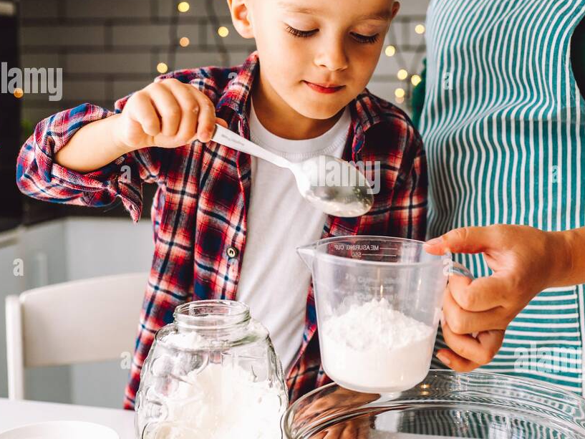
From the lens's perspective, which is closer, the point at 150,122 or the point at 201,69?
the point at 150,122

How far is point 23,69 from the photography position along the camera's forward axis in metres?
2.65

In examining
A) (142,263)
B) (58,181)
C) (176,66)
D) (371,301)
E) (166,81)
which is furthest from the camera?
(176,66)

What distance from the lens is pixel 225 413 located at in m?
0.56

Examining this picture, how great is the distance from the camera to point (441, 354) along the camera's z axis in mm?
647

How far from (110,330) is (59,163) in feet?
1.46

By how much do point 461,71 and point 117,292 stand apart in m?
0.67

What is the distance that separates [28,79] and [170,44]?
541 mm

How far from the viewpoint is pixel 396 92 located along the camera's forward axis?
2300mm

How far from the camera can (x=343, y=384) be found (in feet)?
1.95

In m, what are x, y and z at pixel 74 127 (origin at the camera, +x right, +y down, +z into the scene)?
(-0.25, -0.10, 0.82)

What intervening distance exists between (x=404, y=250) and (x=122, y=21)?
2.17 meters

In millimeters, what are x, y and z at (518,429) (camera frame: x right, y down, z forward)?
(203, 189, 635)

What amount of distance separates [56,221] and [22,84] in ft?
1.91

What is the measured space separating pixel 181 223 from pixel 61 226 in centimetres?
129

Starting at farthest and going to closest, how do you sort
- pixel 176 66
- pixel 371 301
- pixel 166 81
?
pixel 176 66
pixel 166 81
pixel 371 301

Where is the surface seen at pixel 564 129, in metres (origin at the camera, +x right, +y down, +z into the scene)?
(0.35, -0.12, 0.90)

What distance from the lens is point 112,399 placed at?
7.33ft

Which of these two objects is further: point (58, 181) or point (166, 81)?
point (58, 181)

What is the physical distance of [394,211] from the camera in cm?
99

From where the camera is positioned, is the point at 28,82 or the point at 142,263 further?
the point at 28,82

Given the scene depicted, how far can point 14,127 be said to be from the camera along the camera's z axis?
2105mm

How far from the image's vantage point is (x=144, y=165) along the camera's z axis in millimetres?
925
